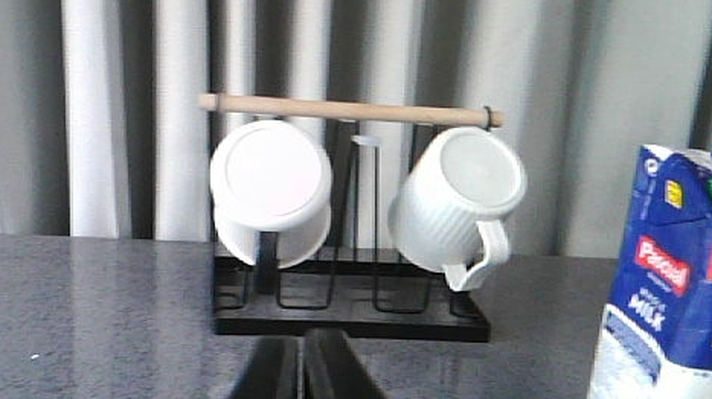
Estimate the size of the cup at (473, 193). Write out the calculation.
True span ≈ 11.6 cm
Opposite edges: (423, 267), (506, 145)
Apparent span = √((506 - 423)² + (267 - 145)²) = 148 px
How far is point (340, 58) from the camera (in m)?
0.721
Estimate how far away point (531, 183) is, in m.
0.781
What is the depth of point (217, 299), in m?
0.622
